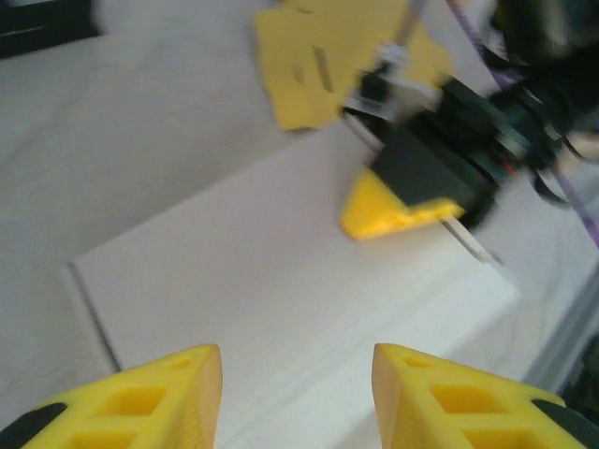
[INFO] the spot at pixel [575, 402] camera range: 16.2 in
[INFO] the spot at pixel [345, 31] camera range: 16.1 in
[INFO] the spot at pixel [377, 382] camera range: 3.5 in
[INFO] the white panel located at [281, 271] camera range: 8.2 in
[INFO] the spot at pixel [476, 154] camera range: 7.9 in
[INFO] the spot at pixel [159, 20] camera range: 12.6 in
